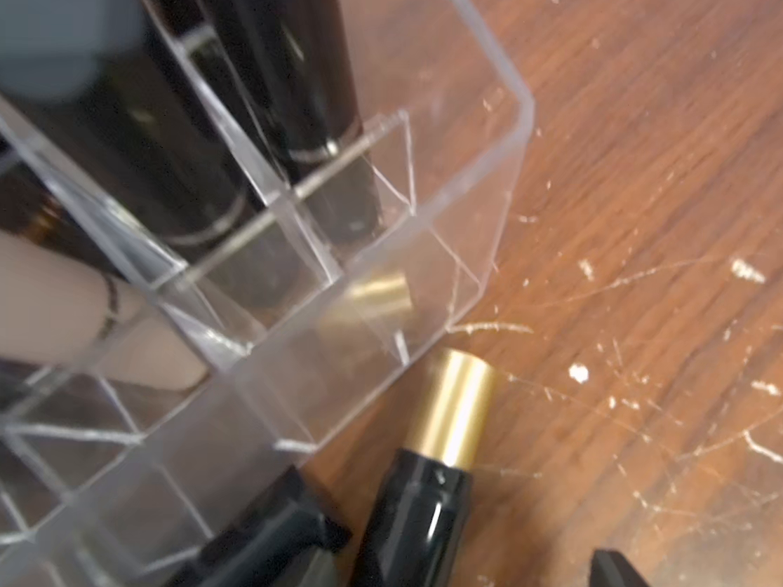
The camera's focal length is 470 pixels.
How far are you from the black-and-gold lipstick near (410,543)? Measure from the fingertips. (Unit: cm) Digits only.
1.0

